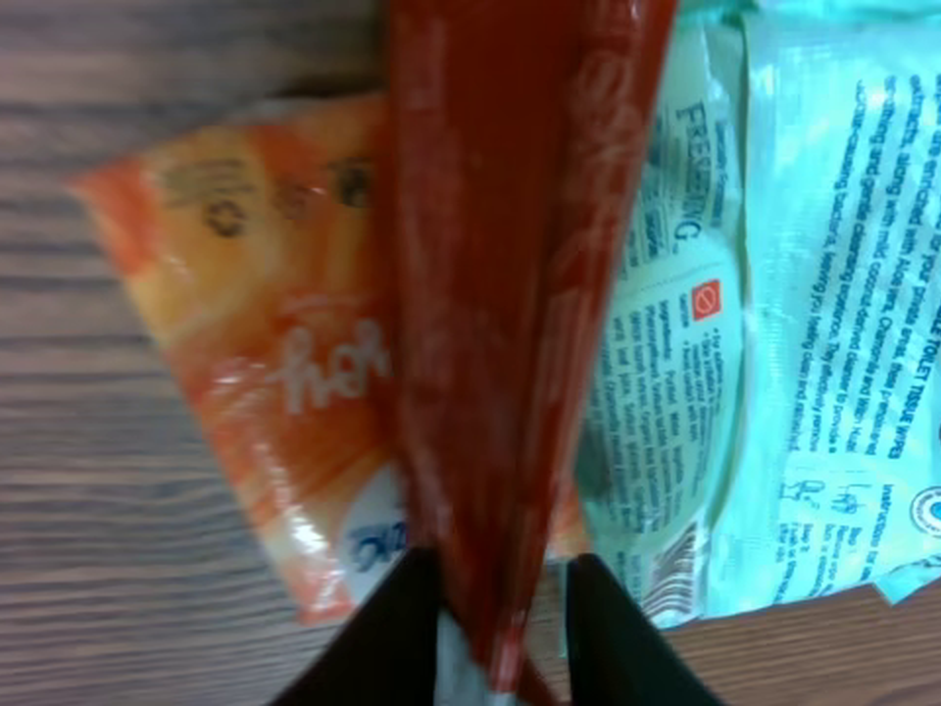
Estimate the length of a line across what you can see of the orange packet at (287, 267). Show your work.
True size ~ 5.7 cm
Opposite edges: (219, 126), (403, 508)
Size in pixels = sqrt((403 - 219)**2 + (508 - 126)**2) = 424 px
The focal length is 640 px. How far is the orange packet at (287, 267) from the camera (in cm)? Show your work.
Depth = focal length * true size / size in pixels = 640 * 5.7 / 424 = 8.6 cm
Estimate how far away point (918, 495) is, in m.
0.106
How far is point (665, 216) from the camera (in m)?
0.089
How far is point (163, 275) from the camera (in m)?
0.078
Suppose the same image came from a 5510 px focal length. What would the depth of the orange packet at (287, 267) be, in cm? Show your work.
Depth = focal length * true size / size in pixels = 5510 * 5.7 / 424 = 74.1 cm
